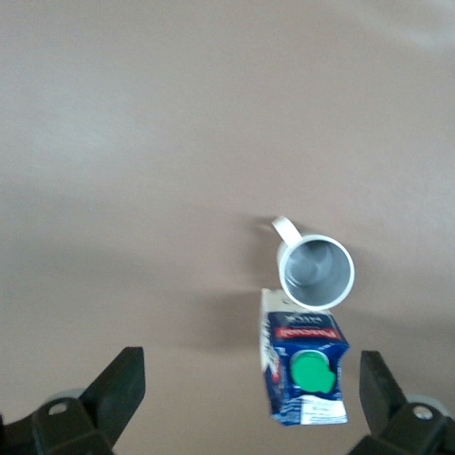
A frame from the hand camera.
gap fingertips the cup @ (317, 273):
341 mm.
the milk @ (302, 370) fingertip range:
157 mm.
